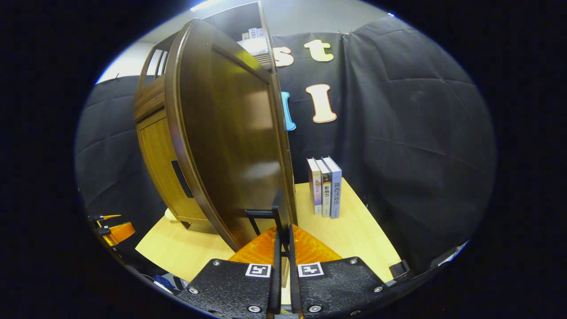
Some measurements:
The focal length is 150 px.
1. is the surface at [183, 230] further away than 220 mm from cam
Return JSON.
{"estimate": true}
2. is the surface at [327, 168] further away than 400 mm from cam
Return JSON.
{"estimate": true}
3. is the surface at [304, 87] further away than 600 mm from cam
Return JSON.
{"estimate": true}
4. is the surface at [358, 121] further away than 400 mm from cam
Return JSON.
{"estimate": true}
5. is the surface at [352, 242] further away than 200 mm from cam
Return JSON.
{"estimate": true}
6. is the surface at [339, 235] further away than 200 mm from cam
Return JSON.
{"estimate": true}
